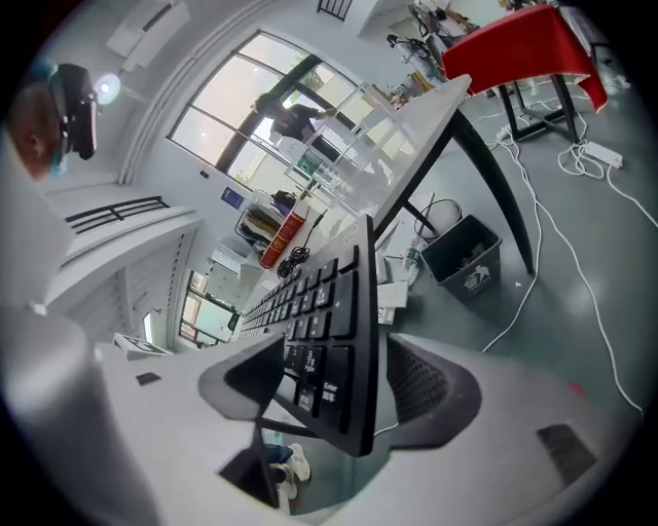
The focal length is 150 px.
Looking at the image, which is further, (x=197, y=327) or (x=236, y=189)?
(x=197, y=327)

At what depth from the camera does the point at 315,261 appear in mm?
144

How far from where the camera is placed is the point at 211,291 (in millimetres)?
2891

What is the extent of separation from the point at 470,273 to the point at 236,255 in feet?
10.839

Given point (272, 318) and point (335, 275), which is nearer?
point (335, 275)

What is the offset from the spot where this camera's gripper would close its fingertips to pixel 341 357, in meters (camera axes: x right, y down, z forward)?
(0.012, -0.001, -0.033)

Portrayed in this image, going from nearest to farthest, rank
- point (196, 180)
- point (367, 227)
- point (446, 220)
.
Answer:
point (367, 227)
point (446, 220)
point (196, 180)

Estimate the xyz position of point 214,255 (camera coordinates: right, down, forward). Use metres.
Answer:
(-2.350, -0.052, 2.685)

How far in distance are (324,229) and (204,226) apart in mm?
3708

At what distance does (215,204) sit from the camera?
2.652 meters

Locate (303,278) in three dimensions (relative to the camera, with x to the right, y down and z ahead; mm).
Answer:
(-27, 20, 147)

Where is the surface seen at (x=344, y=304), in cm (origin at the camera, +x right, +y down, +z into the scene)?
(0.8, 2.8, 9.1)

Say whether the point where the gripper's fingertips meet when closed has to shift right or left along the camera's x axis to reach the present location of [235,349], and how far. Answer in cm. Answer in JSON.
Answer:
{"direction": "left", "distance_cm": 4.2}

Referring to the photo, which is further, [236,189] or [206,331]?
[206,331]

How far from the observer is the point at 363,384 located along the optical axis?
5.7 cm

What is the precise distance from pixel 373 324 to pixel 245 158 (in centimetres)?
383.8

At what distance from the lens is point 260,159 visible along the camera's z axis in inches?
109.34

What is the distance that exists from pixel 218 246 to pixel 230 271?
572 mm

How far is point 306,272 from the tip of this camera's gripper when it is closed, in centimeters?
5.8

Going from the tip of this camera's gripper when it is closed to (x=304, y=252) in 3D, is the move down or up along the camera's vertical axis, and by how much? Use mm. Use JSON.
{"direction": "up", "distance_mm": 62}

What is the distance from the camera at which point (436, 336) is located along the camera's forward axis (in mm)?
557

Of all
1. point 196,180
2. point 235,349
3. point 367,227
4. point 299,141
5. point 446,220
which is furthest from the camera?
point 196,180

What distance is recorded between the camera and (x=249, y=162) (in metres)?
2.742

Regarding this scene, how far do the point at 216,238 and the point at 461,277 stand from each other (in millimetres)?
3794

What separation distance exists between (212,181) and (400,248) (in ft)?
11.701

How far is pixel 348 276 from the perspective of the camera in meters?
0.099

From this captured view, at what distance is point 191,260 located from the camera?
9.389ft
